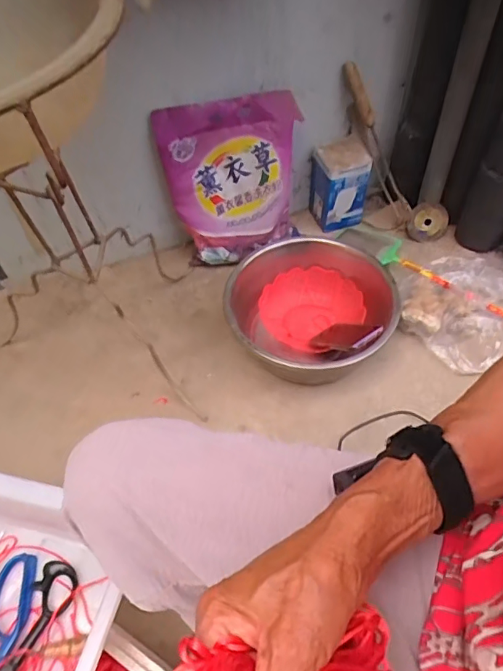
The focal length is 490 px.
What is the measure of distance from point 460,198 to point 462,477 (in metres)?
0.99

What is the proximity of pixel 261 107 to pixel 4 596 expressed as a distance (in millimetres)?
874

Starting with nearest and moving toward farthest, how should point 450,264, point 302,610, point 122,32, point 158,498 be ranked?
point 302,610
point 158,498
point 122,32
point 450,264

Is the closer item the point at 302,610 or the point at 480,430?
the point at 302,610

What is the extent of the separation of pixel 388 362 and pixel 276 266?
29.6 cm

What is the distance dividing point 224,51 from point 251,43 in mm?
52

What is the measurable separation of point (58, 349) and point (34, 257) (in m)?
0.21

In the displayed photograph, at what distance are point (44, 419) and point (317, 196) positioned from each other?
2.540ft

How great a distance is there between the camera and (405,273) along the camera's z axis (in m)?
1.03

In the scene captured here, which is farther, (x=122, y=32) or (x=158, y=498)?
(x=122, y=32)

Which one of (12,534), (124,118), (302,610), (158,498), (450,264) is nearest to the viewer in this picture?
(302,610)

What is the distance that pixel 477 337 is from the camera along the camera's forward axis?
36.74 inches

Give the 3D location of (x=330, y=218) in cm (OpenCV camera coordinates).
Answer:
(18.5, -27.4, 114.3)

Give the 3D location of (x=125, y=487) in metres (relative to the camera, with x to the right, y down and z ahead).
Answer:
(-0.092, 0.111, 0.357)

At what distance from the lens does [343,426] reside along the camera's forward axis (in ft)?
2.90

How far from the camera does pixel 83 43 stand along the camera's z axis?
472mm

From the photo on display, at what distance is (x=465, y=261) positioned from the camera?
104.5cm

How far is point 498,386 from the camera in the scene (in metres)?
0.31

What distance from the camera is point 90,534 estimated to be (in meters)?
0.37

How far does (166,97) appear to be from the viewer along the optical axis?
3.371ft

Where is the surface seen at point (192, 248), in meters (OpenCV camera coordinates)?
(-0.142, -0.207, 1.172)

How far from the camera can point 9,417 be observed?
3.003 feet

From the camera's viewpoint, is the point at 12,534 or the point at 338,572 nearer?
the point at 338,572
